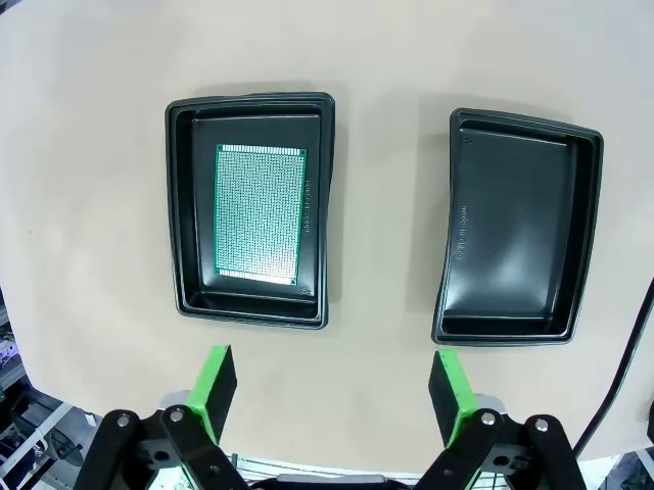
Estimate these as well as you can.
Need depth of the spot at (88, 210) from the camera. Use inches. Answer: It's roughly 13.2 in from the lens.
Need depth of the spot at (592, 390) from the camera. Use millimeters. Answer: Looks like 323 mm.
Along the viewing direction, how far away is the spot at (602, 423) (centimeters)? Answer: Estimated at 33.2 cm.
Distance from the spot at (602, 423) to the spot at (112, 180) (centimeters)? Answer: Somewhere around 63.6 cm.
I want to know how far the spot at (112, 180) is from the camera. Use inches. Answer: The depth is 12.7 in.
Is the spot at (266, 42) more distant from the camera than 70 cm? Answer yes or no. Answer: no
